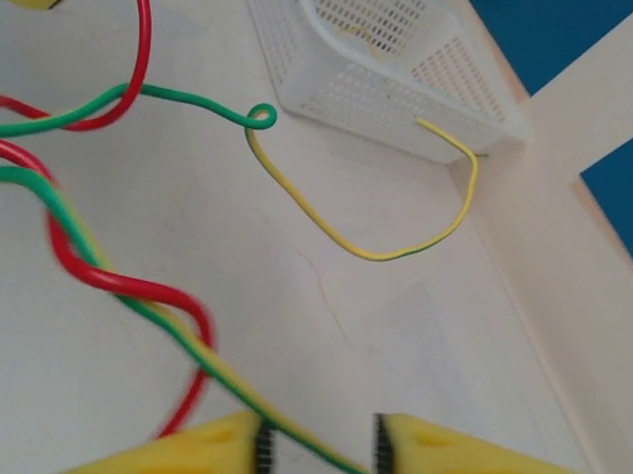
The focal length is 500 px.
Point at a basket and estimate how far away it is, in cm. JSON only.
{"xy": [352, 64], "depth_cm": 41.9}
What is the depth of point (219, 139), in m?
0.415
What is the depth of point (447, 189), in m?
0.636
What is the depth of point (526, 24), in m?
0.632
